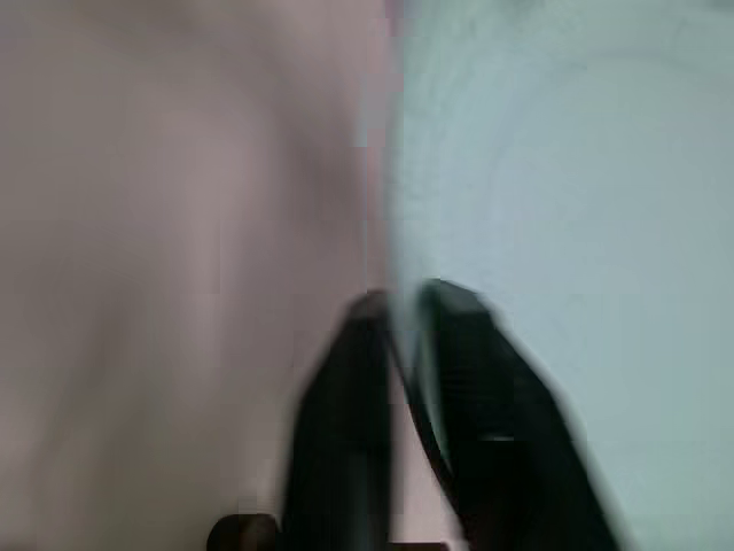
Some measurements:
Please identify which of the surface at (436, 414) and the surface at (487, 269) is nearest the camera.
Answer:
the surface at (436, 414)
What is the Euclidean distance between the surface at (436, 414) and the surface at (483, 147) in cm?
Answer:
around 7.4cm
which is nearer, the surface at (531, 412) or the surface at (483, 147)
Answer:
the surface at (531, 412)
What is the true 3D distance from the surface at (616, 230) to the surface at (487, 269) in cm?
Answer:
around 4.3cm
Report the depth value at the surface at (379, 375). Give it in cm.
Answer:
around 6.9cm
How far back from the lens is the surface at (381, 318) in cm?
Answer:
around 7.9cm
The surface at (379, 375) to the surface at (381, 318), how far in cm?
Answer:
around 1.3cm
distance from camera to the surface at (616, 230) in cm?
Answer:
around 12.4cm
